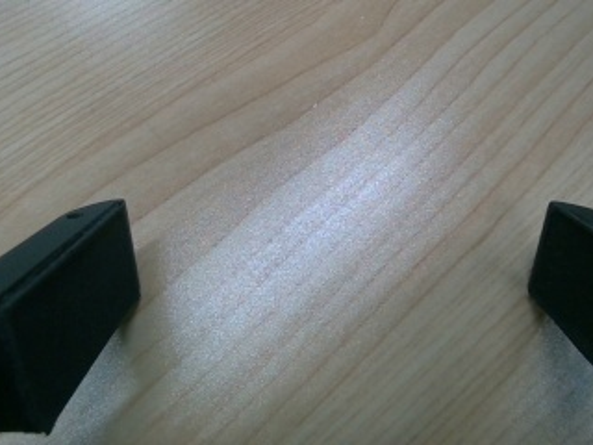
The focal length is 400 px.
pixel column 480, row 21 observed depth: 5 in
depth at pixel column 269, row 299: 4 in
straight-line distance pixel column 401, row 193 to pixel column 212, row 191: 2 in
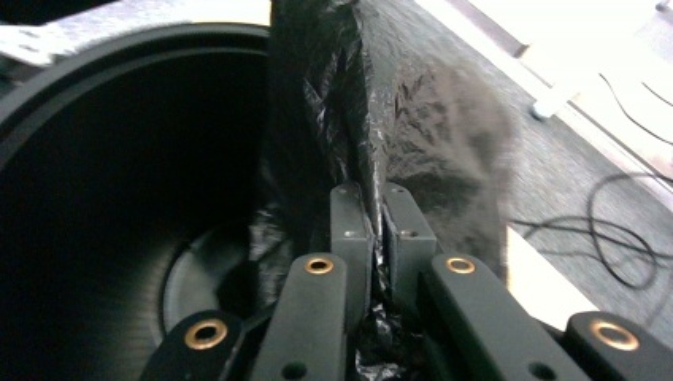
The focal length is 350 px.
pixel column 581, row 270 observed depth: 47 in
depth at pixel column 669, row 207: 54 in
straight-line distance pixel column 221, row 200 to pixel column 151, row 69: 5 in
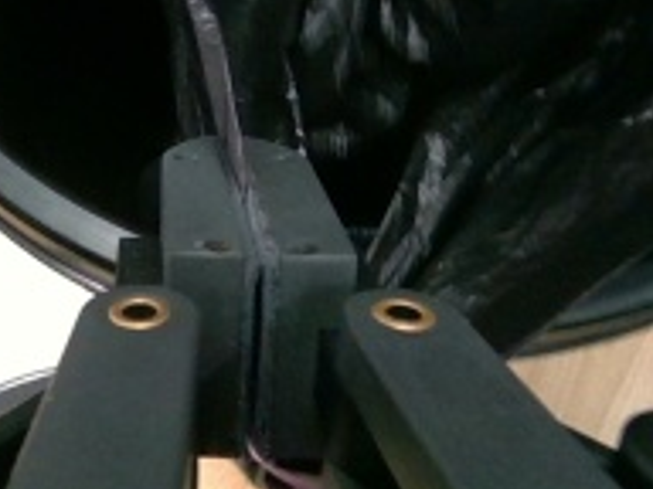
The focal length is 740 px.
pixel column 243, row 188 observed depth: 4 in
depth at pixel column 369, row 477: 3 in
straight-line distance pixel column 369, row 477 to pixel column 243, row 188: 2 in
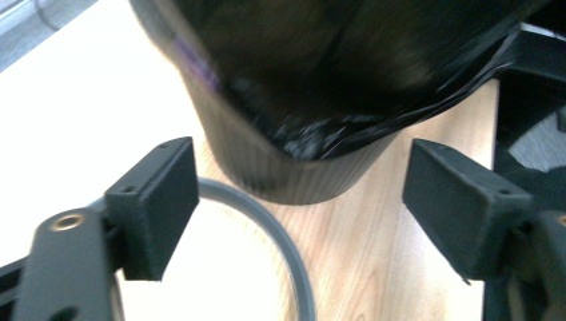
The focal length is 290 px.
pixel column 52, row 133 observed depth: 13 in
depth at pixel column 417, row 301: 10 in
straight-line distance pixel column 417, row 301 to pixel column 462, row 262: 9 in
